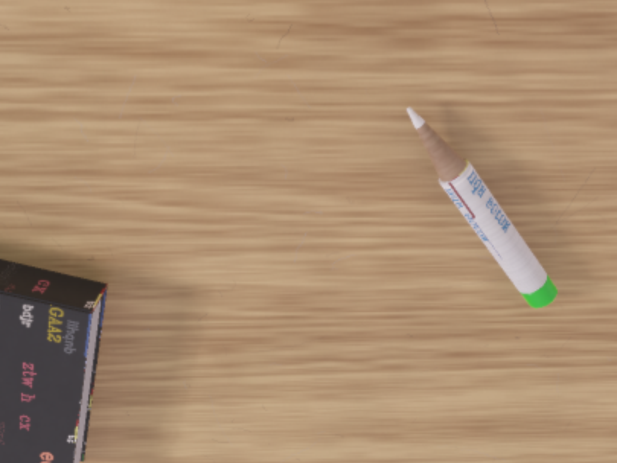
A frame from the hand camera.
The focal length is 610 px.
Give me the depth of point (314,308).
a. 12.2 inches b. 25.6 inches
Answer:
a
Which of these two is further from the camera: point (419,434), point (139,61)?
a. point (419,434) b. point (139,61)
Answer:
a
Can you tell how far point (489,8) is from the camera?
a. 9.7 inches b. 20.3 inches c. 42.7 inches
Answer:
a
the depth at the marker at (486,217)?
a. 5.8 inches b. 3.2 inches c. 1.8 inches d. 10.6 inches
Answer:
d
Camera-to-point (488,31) range?
a. 9.8 inches b. 6.1 inches
Answer:
a
Check whether the distance from the camera to point (409,83) exceeds 4.8 inches.
a. No b. Yes
Answer:
b
